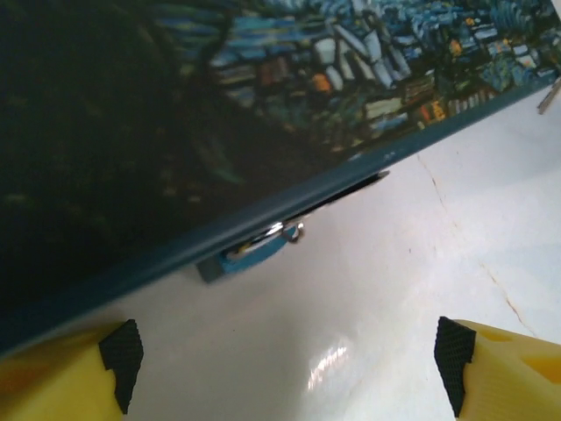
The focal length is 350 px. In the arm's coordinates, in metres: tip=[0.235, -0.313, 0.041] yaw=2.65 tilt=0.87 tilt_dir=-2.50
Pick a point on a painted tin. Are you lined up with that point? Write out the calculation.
Painted tin: pixel (289, 78)
Spot straight below the gripper: (257, 333)
Error right in the picture: about -0.026 m (as if seen from straight overhead; perspective puts the point's pixel right of the landing spot)
Error up in the picture: about 0.036 m
Picture right, in the arm's axes = (cos(yaw), sin(yaw)) = (cos(2.65), sin(2.65)) = (-0.882, 0.472)
Picture up, in the arm's axes = (-sin(yaw), cos(yaw)) = (-0.472, -0.882)
Move = error right * picture right + error up * picture up = -0.026 * (-0.882, 0.472) + 0.036 * (-0.472, -0.882) = (0.006, -0.044) m
New position = tip + move = (0.235, -0.313) + (0.006, -0.044) = (0.241, -0.357) m
Length of the move = sqrt(0.006^2 + (-0.044)^2) = 0.044 m
Lined up (within 0.02 m)? 0.044 >= 0.02, so no
